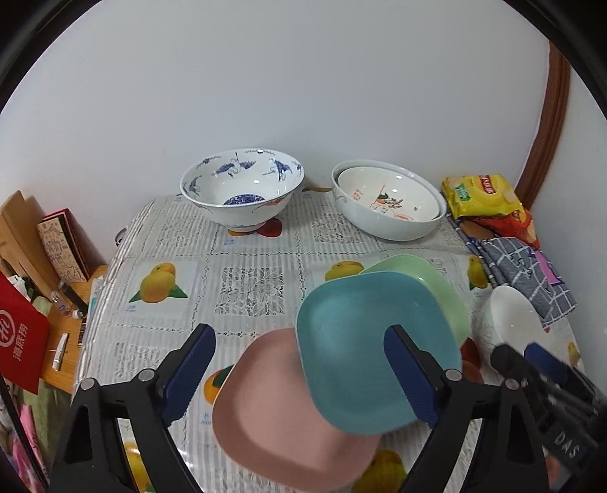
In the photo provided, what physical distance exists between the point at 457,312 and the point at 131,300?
0.421 m

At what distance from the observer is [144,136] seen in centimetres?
31.5

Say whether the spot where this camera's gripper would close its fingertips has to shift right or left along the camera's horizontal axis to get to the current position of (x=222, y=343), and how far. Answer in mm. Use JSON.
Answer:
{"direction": "left", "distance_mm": 80}

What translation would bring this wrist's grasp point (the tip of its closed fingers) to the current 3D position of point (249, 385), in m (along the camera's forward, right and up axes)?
(0.060, -0.046, -0.077)

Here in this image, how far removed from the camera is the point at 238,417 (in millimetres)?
172

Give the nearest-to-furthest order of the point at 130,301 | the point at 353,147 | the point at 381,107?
the point at 130,301 < the point at 381,107 < the point at 353,147

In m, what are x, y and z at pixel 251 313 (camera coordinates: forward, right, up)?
(0.251, -0.053, -0.055)

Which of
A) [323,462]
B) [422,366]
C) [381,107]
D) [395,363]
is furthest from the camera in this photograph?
[381,107]

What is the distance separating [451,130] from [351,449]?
56.0 cm

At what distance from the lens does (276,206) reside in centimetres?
29.1

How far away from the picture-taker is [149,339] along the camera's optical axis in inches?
8.53

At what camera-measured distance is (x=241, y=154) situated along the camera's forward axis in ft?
1.201

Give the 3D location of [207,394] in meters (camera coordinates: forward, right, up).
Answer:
(0.189, -0.089, -0.126)

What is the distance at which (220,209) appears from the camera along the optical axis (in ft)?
0.844

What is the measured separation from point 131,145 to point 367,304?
48.2 centimetres

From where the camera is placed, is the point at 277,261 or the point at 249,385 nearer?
the point at 249,385

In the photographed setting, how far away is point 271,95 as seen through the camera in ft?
1.014

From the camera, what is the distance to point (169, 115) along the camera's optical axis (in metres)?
0.300

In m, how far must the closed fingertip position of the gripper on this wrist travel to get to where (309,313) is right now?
0.075

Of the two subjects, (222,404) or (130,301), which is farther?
(130,301)

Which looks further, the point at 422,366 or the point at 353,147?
the point at 353,147

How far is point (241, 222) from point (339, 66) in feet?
0.993

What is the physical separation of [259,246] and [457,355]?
27.5 cm

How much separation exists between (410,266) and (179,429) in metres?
0.333

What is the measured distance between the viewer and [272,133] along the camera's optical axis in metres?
0.360

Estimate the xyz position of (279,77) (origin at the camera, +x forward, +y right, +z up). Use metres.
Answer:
(0.286, -0.033, 0.299)

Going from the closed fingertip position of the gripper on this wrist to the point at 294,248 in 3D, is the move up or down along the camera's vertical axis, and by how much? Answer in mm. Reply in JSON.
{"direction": "up", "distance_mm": 57}
